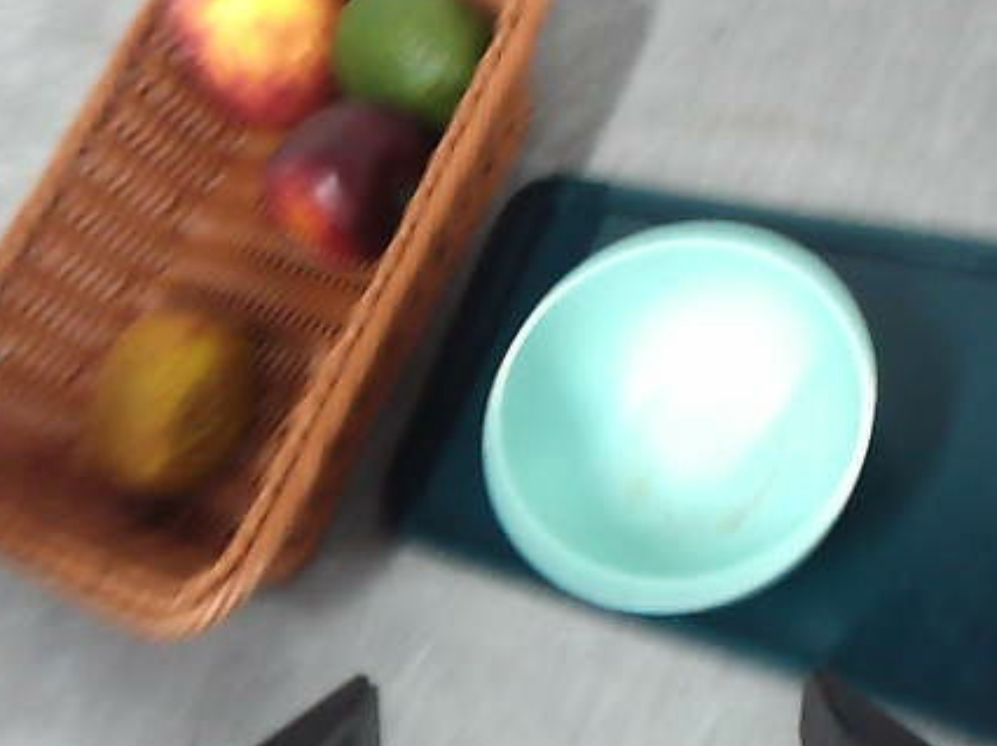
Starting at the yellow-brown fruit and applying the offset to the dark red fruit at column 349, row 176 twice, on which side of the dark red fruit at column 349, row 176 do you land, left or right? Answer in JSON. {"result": "right"}
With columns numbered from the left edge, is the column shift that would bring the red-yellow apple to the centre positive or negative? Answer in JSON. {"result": "positive"}
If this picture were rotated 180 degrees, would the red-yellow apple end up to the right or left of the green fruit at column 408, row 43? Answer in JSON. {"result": "right"}
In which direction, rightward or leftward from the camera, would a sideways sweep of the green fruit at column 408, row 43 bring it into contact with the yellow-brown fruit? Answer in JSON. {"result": "leftward"}
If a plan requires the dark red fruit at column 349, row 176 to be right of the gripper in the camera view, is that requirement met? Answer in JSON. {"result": "no"}
